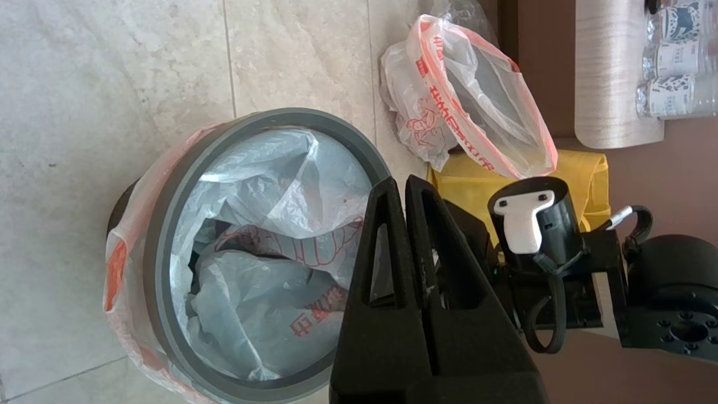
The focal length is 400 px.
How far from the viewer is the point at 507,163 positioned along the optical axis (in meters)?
0.651

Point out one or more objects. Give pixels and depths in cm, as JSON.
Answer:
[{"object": "full trash bag", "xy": [466, 99], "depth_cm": 74.8}]

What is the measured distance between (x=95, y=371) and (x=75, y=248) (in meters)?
0.158

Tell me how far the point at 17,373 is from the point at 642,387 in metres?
1.270

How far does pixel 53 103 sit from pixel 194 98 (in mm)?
162

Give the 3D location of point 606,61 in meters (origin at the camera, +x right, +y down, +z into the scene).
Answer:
(0.407, -0.230, 0.638)

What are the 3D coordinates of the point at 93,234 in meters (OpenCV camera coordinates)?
(-0.325, 0.040, 0.490)

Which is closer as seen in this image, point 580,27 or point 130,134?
point 130,134

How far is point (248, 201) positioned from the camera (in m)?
0.342

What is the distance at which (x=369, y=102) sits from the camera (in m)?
0.796

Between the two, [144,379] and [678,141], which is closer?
[144,379]

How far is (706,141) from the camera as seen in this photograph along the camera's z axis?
847mm

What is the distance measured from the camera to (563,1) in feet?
3.276

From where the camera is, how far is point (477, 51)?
758mm

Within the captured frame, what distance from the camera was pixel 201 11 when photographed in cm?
57.5

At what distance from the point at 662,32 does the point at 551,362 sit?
0.908 meters

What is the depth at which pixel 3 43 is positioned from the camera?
1.431 feet

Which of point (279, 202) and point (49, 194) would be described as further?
point (49, 194)
